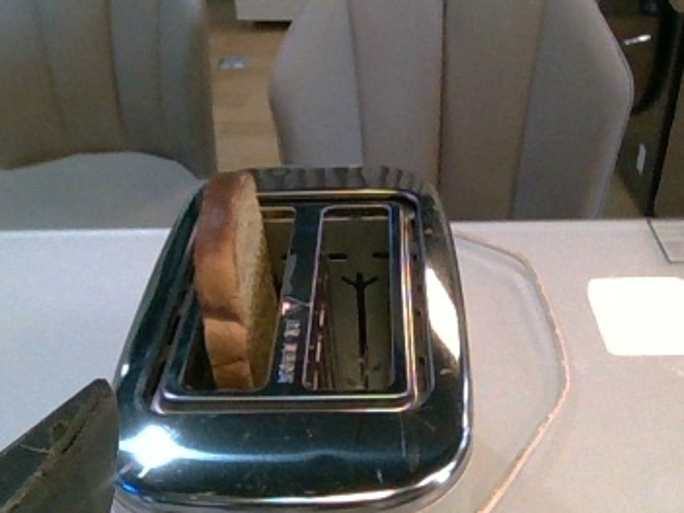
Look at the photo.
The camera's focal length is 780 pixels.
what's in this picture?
A shiny two-slot toaster sits on a white table with a slice of bread in its left slot and chairs behind it.

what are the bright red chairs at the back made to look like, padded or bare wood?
Padded, but they're greyish-beige, not red.

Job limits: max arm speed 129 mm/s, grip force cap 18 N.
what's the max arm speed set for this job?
The max arm speed is 129 mm/s.

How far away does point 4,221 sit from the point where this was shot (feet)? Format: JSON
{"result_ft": 4.4}

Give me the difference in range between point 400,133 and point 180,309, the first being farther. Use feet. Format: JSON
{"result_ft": 2.6}

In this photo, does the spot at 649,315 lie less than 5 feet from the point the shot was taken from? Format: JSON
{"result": true}

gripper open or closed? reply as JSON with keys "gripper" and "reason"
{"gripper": "unclear", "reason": "only one finger is visible, at the lower left"}

